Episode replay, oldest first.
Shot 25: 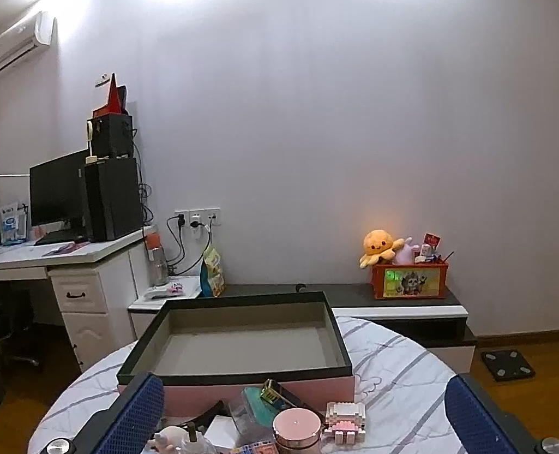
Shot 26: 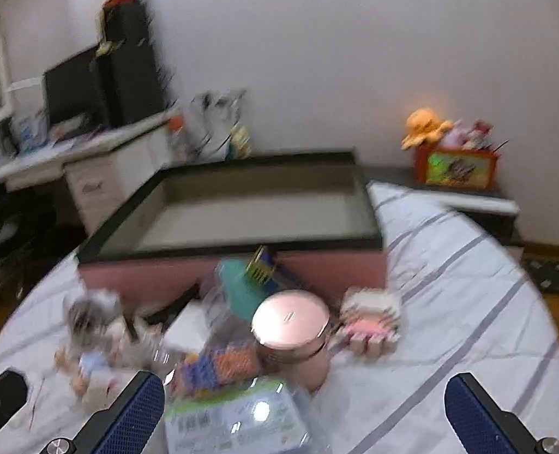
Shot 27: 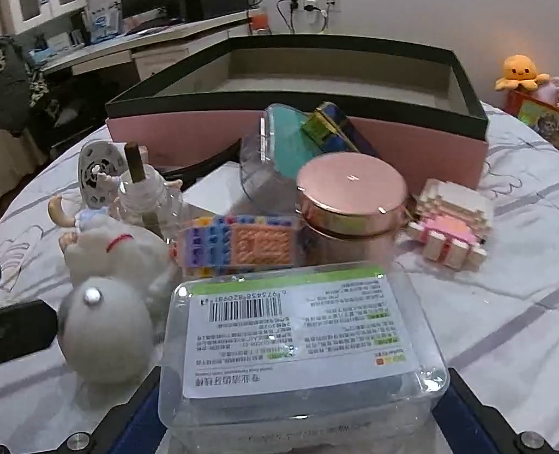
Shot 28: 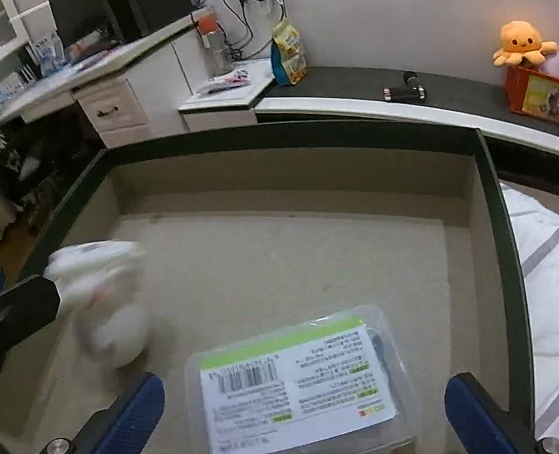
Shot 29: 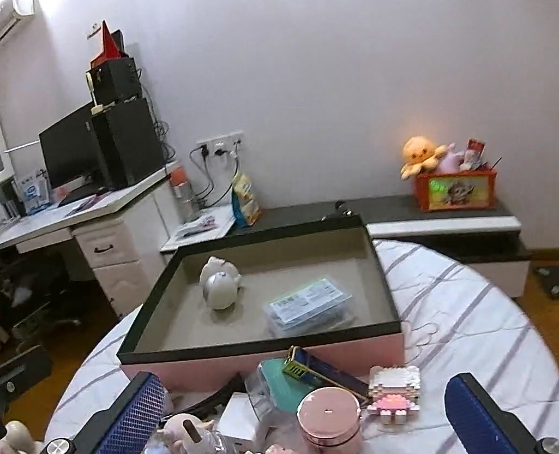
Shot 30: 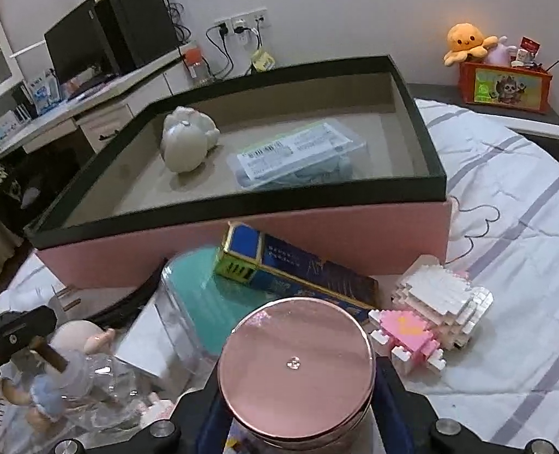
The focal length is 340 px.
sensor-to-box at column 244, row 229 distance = 0.14 meters.
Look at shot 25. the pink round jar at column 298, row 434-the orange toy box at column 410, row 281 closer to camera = The pink round jar.
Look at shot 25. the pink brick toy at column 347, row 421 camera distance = 0.30 meters.
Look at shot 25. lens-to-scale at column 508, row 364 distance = 1.34 meters.
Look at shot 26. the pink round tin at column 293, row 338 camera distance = 0.18 meters.
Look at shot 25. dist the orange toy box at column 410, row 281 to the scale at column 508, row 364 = 0.77 meters.
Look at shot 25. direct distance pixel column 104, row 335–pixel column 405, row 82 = 1.77 meters.
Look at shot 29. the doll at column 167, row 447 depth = 0.22 meters.
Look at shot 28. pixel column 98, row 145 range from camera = 1.97 meters.
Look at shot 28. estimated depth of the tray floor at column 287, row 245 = 0.21 meters.
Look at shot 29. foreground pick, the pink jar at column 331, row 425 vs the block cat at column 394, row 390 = The pink jar.
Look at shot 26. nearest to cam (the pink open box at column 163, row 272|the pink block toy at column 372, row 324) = The pink block toy.
